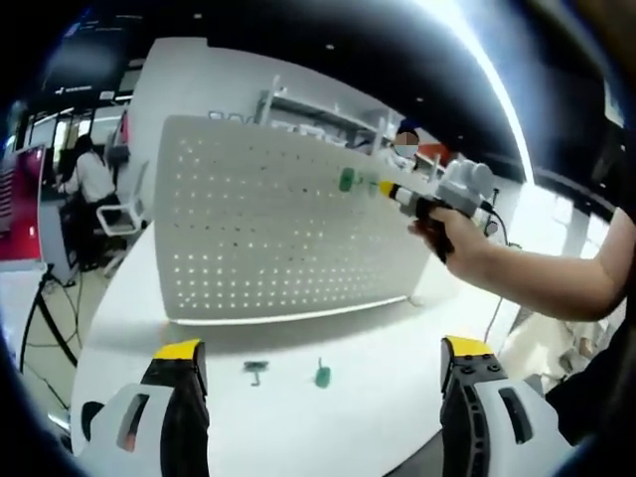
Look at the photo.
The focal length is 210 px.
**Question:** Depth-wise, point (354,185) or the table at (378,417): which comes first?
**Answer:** the table at (378,417)

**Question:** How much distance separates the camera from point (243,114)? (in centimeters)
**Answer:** 218.6 cm

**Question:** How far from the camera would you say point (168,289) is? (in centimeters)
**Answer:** 29.6 cm

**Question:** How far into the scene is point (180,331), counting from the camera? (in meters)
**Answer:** 0.315 m

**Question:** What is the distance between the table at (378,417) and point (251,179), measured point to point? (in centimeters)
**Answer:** 43.4 cm

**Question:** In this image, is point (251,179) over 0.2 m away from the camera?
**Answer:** yes

